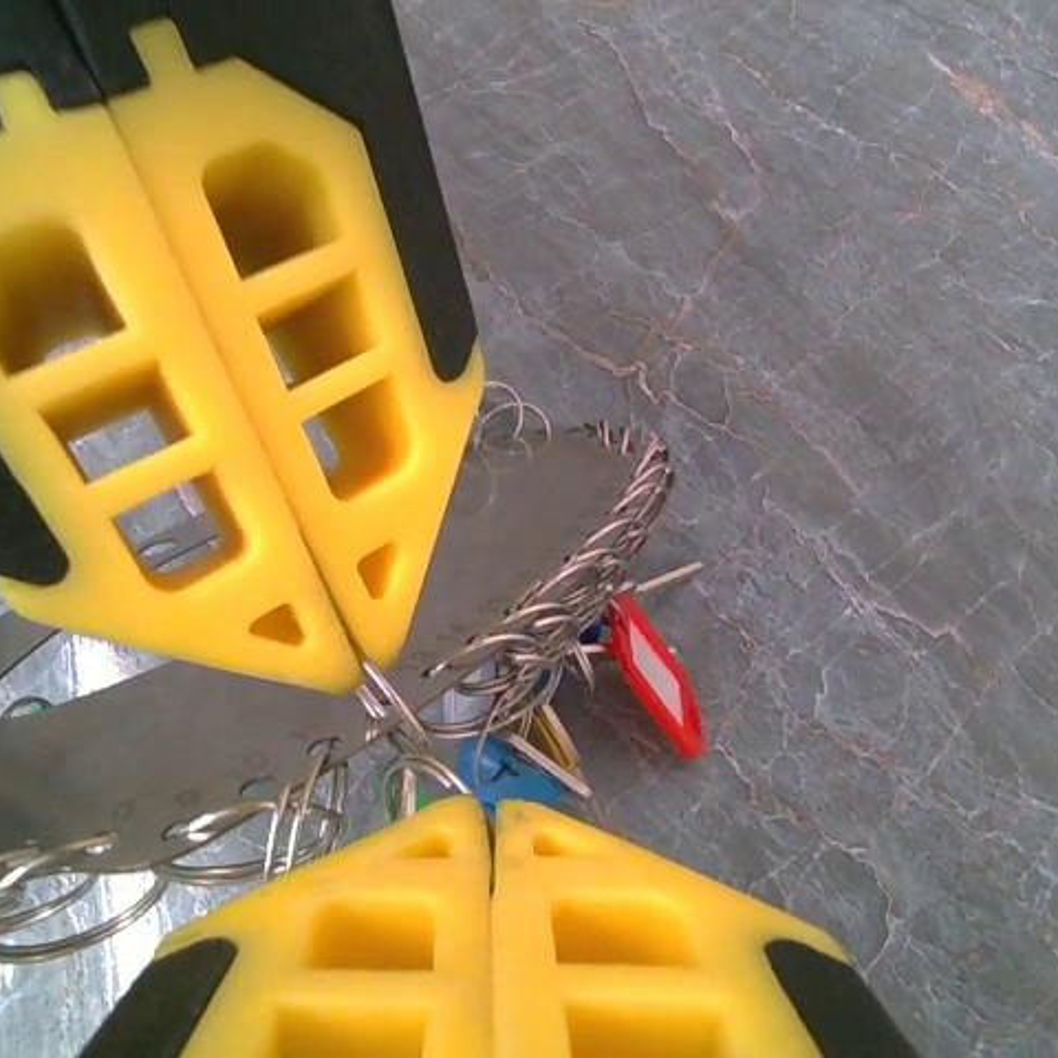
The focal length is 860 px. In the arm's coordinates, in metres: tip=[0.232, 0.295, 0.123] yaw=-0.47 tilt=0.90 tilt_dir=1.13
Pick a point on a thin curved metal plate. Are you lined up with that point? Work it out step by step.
Thin curved metal plate: at (16, 781)
Where the gripper would land if lowered straight down: (515, 891)
Offset right in the image ~ -0.075 m
Offset up in the image ~ 0.012 m
Image right, in the arm's axes = (cos(yaw), sin(yaw)) = (cos(-0.47), sin(-0.47)) = (0.892, -0.453)
Image up, in the arm's axes = (-sin(yaw), cos(yaw)) = (0.453, 0.892)
Move = offset right * image right + offset up * image up = -0.075 * (0.892, -0.453) + 0.012 * (0.453, 0.892) = (-0.061, 0.045) m
Target = tip + move = (0.232, 0.295) + (-0.061, 0.045) = (0.171, 0.340) m
Distance to move = sqrt((-0.061)**2 + 0.045**2) = 0.076 m
Lined up (within 0.02 m)? 0.076 >= 0.02, so no
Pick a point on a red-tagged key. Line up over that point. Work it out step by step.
Red-tagged key: at (657, 682)
Where the gripper would land if lowered straight down: (515, 891)
Offset right in the image ~ 0.031 m
Offset up in the image ~ 0.042 m
Image right, in the arm's axes = (cos(yaw), sin(yaw)) = (cos(-0.47), sin(-0.47)) = (0.892, -0.453)
Image up, in the arm's axes = (-sin(yaw), cos(yaw)) = (0.453, 0.892)
Move = offset right * image right + offset up * image up = 0.031 * (0.892, -0.453) + 0.042 * (0.453, 0.892) = (0.047, 0.023) m
Target = tip + move = (0.232, 0.295) + (0.047, 0.023) = (0.279, 0.318) m
Distance to move = sqrt(0.047**2 + 0.023**2) = 0.052 m
Lined up before the move (within 0.02 m)? 0.052 >= 0.02, so no
